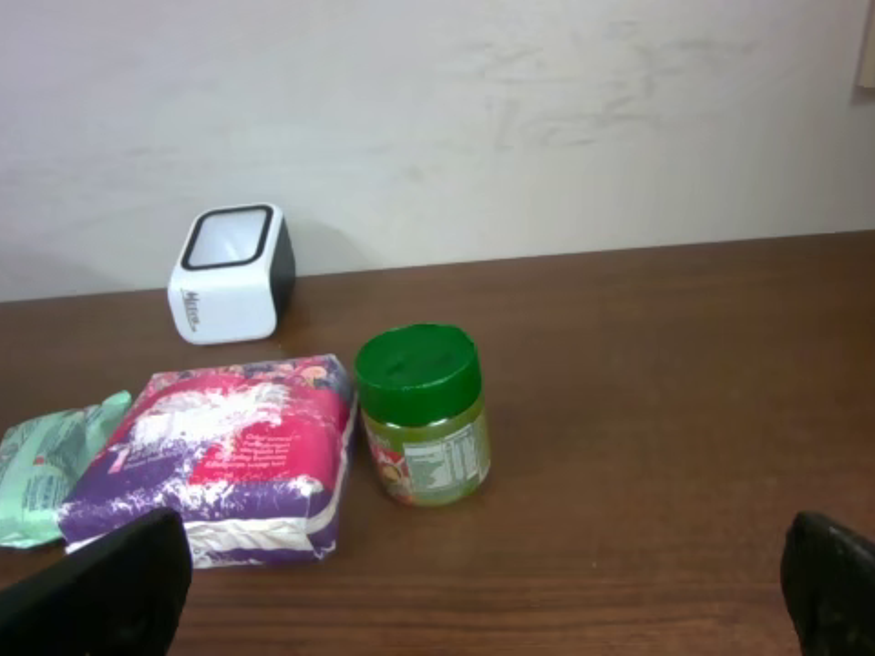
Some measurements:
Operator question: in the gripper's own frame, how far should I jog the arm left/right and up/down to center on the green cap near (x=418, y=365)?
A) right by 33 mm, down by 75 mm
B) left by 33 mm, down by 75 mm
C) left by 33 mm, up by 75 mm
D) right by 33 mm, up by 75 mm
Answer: B
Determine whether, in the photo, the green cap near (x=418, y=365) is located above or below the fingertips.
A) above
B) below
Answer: A
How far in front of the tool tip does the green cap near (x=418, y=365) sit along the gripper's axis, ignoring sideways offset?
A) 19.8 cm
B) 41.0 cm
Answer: A
